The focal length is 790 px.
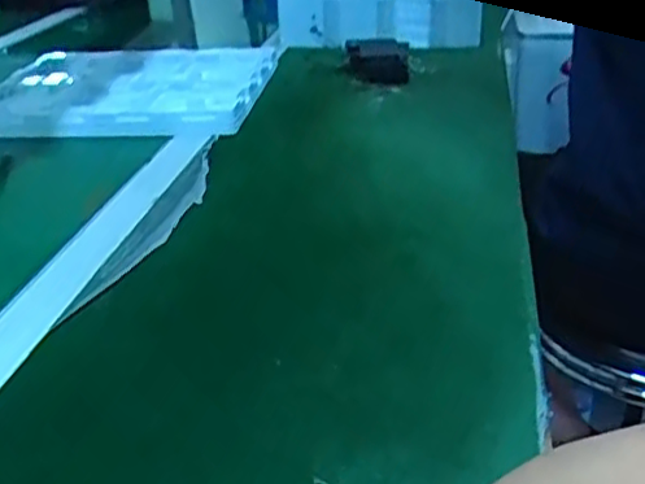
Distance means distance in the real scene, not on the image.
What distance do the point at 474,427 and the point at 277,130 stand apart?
1.582 feet

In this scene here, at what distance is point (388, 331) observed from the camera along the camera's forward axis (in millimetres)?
466

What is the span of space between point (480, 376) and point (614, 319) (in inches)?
23.24

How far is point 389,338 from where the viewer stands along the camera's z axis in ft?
1.521

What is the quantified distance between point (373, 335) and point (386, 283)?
0.058 m

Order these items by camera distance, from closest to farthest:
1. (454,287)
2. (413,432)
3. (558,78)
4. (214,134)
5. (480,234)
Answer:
(413,432), (454,287), (480,234), (214,134), (558,78)

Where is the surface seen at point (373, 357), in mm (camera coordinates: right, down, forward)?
(29, 66, 452)

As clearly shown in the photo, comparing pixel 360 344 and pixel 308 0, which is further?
pixel 308 0

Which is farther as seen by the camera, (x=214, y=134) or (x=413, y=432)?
(x=214, y=134)

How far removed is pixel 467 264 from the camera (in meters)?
0.517

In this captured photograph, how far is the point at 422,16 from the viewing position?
1063 mm

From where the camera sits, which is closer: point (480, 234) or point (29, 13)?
point (480, 234)

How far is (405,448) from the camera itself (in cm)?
38.7

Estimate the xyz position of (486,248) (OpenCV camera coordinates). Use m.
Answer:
(0.109, 0.004, 0.533)

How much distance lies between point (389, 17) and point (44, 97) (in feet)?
1.562

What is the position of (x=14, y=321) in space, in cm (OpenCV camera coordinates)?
(-19.8, 5.1, 50.4)

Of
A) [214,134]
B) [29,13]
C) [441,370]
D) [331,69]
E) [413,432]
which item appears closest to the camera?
[413,432]

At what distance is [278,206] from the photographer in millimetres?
639

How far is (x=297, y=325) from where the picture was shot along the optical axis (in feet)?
1.603

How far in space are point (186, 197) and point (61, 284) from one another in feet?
0.492

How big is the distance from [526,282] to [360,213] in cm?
18.1

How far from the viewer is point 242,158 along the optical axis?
0.721m

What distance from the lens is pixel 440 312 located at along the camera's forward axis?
48.3 cm
